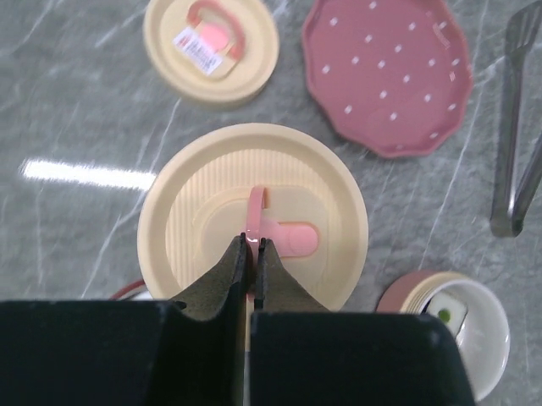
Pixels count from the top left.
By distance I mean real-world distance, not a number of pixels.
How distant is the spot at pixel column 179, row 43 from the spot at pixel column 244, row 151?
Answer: 0.168 m
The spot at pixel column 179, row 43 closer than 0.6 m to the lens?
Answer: Yes
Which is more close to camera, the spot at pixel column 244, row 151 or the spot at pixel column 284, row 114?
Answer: The spot at pixel column 244, row 151
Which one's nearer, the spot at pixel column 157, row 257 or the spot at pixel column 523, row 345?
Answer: The spot at pixel column 157, row 257
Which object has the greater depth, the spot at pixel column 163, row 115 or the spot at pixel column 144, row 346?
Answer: The spot at pixel column 163, row 115
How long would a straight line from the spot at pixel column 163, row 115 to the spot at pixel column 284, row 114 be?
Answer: 0.111 m
